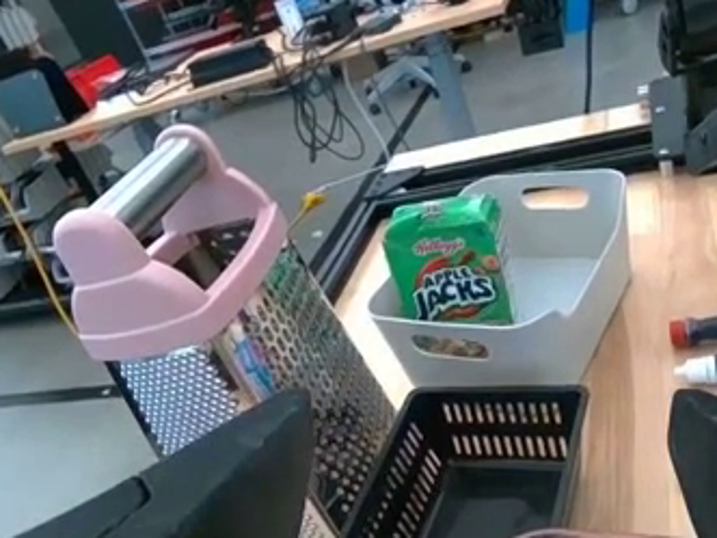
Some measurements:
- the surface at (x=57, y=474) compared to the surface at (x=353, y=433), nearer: surface at (x=353, y=433)
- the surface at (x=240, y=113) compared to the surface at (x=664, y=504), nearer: surface at (x=664, y=504)
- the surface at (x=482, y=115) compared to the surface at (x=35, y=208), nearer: surface at (x=35, y=208)
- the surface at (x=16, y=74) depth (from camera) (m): 2.51
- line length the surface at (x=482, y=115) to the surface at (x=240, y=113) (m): 1.80
